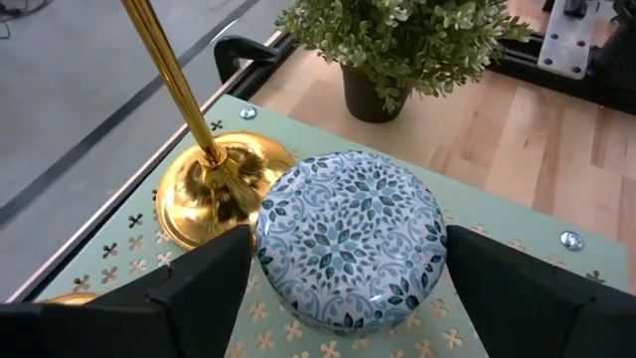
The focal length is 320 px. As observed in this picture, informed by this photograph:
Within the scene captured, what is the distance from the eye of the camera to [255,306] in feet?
0.437

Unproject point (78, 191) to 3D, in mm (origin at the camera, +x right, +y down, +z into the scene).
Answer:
(-989, 39, 1297)

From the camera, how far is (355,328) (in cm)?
8.5

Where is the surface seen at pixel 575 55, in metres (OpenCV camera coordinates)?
(0.304, -0.151, 0.379)

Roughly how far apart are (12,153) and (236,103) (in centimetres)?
178.2

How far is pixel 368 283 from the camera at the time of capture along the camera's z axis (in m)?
0.089

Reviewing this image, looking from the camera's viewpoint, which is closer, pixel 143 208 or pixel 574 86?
pixel 143 208

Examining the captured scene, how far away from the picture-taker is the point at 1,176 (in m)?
1.340

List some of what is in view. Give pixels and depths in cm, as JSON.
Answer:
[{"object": "pale blue patterned round holder", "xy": [348, 244], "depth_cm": 9.5}]

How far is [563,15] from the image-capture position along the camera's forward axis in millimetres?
418

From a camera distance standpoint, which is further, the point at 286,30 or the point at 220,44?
the point at 220,44

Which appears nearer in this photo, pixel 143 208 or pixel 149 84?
pixel 143 208

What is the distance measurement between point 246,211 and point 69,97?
1920mm

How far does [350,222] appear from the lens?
0.325 feet

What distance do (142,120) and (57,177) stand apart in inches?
16.23

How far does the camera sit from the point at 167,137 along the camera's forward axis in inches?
56.29

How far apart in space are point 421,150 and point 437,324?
24.1 cm

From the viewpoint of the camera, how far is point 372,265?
0.091m
